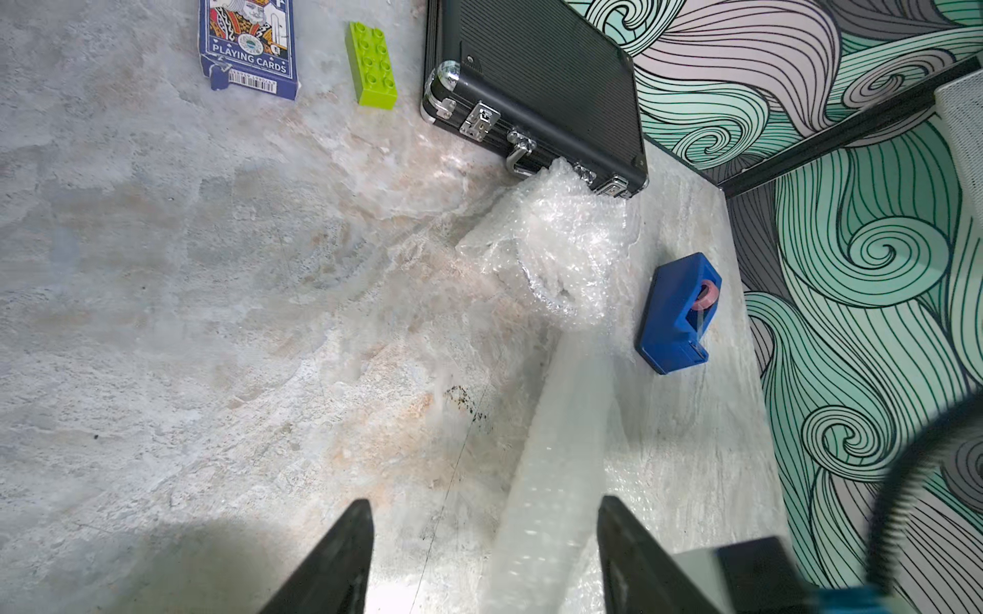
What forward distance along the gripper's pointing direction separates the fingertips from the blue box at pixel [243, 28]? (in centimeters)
Approximately 26.1cm.
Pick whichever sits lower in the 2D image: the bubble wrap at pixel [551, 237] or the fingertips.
The fingertips are lower in the 2D image.
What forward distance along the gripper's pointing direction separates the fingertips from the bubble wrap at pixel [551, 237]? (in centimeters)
Approximately 23.6cm.
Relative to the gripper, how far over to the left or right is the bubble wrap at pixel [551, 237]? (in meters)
0.059m right, more or less.
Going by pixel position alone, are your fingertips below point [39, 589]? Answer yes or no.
No.
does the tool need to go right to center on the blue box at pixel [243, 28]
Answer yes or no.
No
